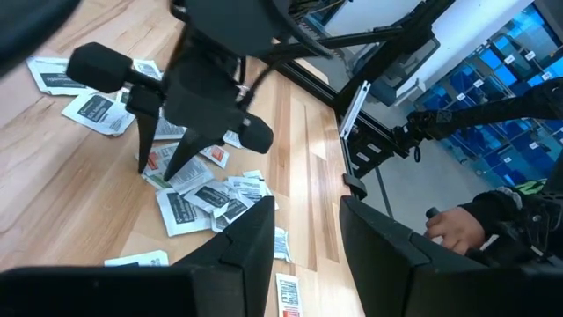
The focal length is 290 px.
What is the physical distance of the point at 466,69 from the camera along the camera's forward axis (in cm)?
389.2

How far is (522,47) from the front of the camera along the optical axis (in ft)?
11.98

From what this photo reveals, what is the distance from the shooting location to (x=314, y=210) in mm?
434

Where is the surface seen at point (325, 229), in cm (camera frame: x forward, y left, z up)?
(42.1, -6.2, -10.1)

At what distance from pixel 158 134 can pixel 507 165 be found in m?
5.68

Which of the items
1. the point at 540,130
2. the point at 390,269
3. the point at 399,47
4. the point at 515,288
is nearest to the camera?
the point at 515,288

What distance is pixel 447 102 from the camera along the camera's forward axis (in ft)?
13.47

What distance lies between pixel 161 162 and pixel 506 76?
15.689 feet

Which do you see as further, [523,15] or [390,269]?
[523,15]

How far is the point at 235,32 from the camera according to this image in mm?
187

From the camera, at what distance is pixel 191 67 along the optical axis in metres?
0.22

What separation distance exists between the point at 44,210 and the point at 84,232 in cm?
3.4

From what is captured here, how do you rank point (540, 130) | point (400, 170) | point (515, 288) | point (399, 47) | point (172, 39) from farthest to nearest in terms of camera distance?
point (540, 130) > point (400, 170) > point (399, 47) > point (172, 39) > point (515, 288)

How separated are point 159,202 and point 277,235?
0.476ft

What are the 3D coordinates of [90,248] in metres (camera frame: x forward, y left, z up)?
(0.227, 0.155, -0.070)

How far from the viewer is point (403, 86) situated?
9.882 ft

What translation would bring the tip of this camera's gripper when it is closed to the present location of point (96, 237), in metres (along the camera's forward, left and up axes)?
(0.125, 0.165, -0.044)

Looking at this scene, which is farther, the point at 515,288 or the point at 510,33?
the point at 510,33

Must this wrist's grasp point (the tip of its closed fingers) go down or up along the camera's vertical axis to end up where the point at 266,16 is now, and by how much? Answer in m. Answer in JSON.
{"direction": "up", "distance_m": 0.114}

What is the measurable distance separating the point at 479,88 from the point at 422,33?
4147 mm

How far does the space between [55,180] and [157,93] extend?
0.11 meters

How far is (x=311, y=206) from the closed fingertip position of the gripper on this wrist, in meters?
0.33

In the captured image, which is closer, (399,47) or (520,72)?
(399,47)

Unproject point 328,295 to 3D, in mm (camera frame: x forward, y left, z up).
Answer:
(347, -55, -164)

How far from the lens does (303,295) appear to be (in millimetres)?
324

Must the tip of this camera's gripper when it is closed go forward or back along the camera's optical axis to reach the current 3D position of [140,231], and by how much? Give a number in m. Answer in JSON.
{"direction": "forward", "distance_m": 0.150}

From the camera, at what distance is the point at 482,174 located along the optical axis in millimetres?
4784
